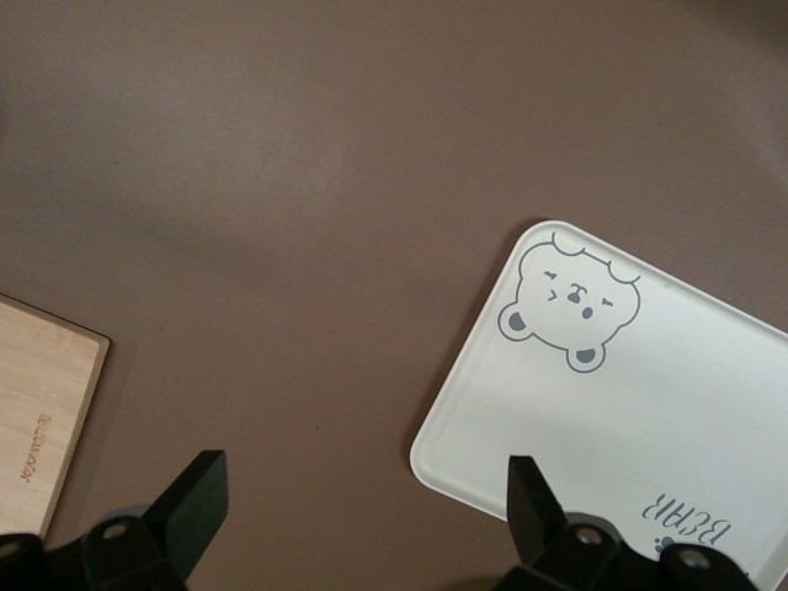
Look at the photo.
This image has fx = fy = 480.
What's the approach distance from the fingertips to the board near (51, 357), in meters? Digits only.
0.253
How far must the arm move sideways so the gripper is aligned with the board near (51, 357), in meters? Digits only. Count right as positive.
-0.297
